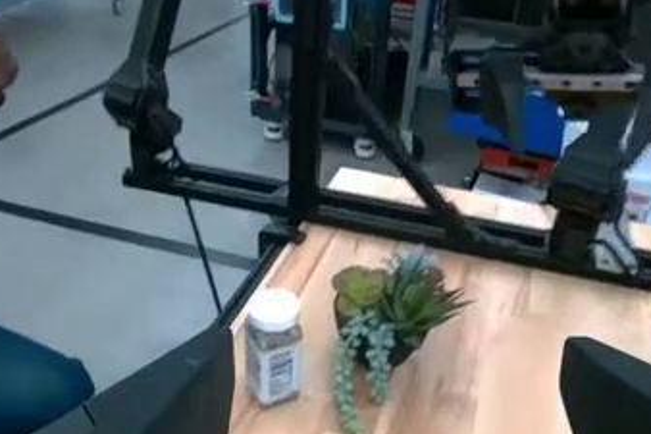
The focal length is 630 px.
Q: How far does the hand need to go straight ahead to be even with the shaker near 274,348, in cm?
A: 38.5
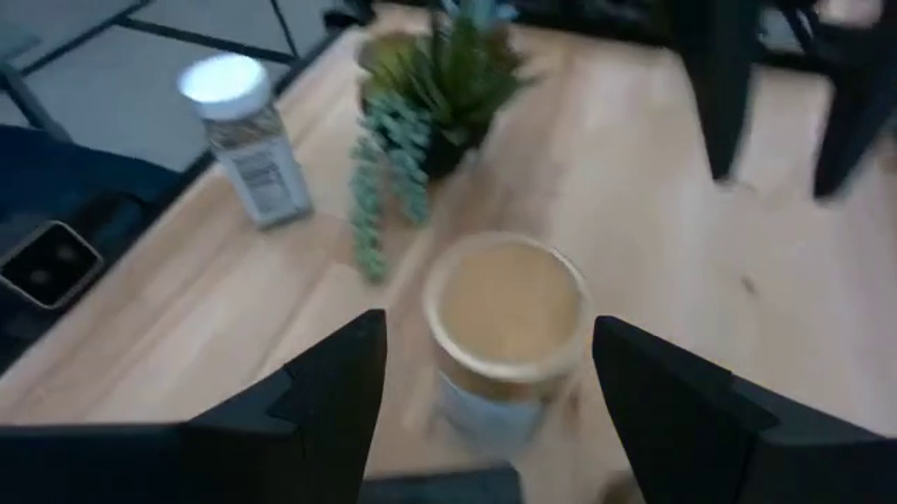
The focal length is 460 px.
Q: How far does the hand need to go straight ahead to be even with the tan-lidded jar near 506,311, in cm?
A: 4.6
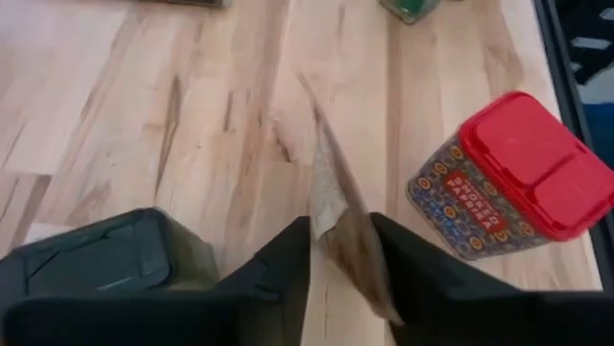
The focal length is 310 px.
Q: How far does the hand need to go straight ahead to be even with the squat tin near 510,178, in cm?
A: 2.8
